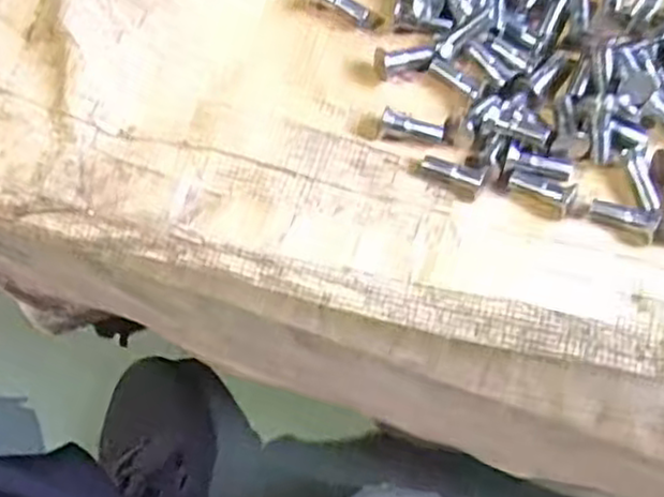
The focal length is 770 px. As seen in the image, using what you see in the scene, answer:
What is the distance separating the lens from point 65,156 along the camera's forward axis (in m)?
0.404

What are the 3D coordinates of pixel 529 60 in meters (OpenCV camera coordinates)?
(0.112, -0.107, 0.434)

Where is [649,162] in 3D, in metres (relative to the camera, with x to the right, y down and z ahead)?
(0.171, -0.046, 0.409)

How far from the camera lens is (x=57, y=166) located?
1.319 feet

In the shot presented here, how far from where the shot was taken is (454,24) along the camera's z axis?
17.40 inches

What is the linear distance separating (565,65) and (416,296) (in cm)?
16.6

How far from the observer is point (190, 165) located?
40.4cm

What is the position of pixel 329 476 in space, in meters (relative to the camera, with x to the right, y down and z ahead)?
(-0.002, 0.202, 0.681)

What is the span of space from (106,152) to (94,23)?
76 millimetres

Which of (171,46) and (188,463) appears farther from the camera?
(188,463)

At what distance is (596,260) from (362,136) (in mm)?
142

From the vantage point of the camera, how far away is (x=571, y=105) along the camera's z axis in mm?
421

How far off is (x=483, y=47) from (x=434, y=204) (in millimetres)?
102

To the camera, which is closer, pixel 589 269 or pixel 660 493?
pixel 589 269

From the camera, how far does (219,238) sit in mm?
392

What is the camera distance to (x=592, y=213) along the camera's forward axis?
15.90 inches

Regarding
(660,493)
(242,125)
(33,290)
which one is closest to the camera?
(242,125)

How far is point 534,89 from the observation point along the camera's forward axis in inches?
16.88

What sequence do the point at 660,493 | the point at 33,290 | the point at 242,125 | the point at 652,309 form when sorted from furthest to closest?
the point at 33,290
the point at 660,493
the point at 242,125
the point at 652,309

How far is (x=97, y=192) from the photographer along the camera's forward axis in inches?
15.78

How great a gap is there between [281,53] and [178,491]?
0.338m

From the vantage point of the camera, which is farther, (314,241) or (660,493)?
(660,493)

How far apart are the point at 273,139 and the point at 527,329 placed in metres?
0.166
